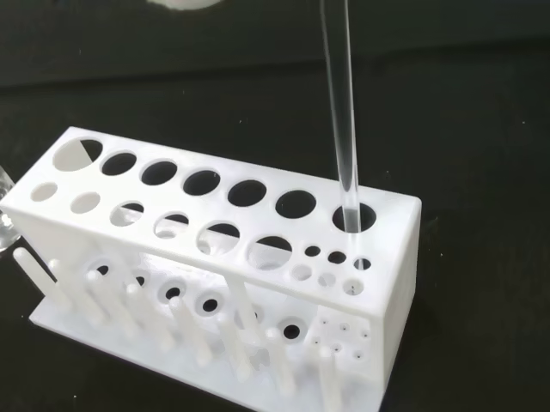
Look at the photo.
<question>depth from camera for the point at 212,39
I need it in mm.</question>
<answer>roughly 555 mm</answer>
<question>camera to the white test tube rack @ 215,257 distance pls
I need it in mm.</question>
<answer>roughly 254 mm</answer>
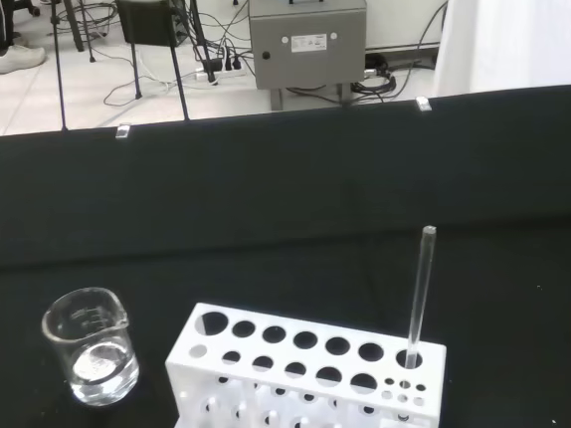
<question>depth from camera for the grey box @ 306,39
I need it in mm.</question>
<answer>roughly 2370 mm</answer>
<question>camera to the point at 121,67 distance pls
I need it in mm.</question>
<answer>roughly 2954 mm</answer>
